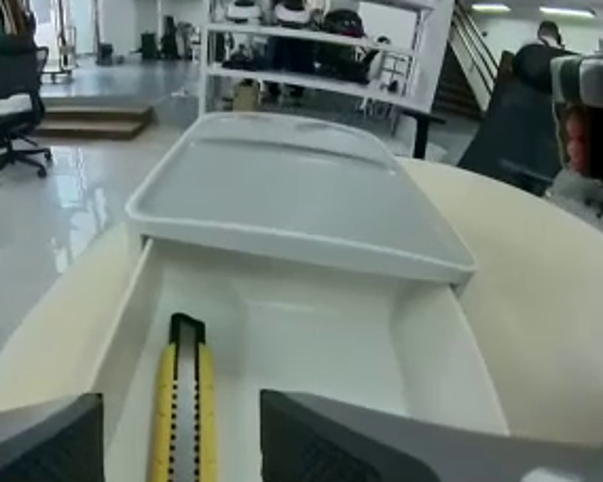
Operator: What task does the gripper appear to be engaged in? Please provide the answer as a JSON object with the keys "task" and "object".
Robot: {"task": "picking up from or placing into a drawer", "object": "yellow and black utility knife"}
Operator: Is point 424,26 more in the foreground than point 51,280? Return a boolean.
Robot: false
Operator: Tell me the distance from the viewpoint to point 151,136. Answer in feet. Roughly is fine.
Robot: That's 9 ft.
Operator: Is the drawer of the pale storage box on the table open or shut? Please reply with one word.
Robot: Open
Operator: Do you think the office chair at 7,123 or point 136,104 is closer to the camera?
Robot: The nearer one is the office chair at 7,123.
Operator: Estimate the distance from the camera to point 13,117. Answer in feet. Roughly is fine.
Robot: It's about 5 ft away.
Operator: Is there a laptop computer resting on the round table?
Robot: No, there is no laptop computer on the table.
